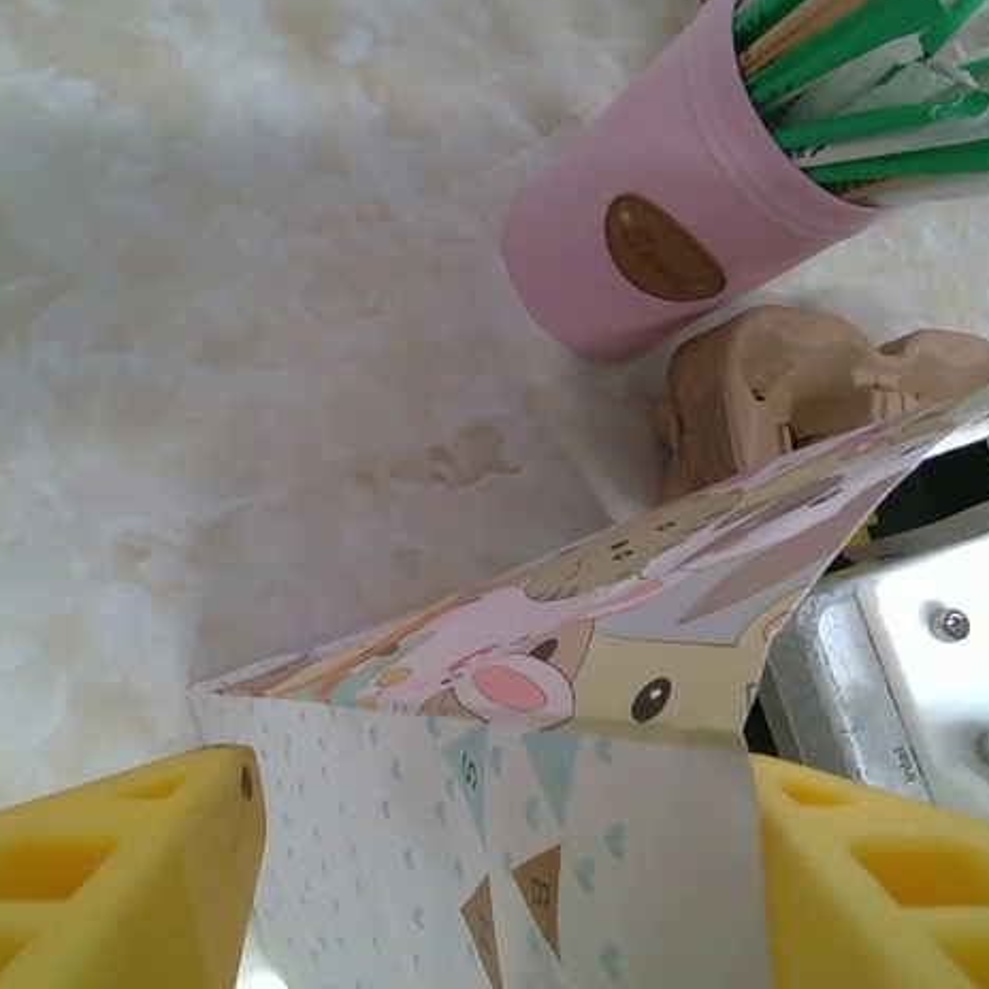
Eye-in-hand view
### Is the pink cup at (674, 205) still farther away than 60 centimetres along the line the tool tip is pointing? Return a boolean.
False

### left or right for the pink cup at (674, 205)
Right.

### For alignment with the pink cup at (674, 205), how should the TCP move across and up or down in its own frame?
Right: 7.1 centimetres and up: 2.8 centimetres.

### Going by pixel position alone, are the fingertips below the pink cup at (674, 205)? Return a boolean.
True.

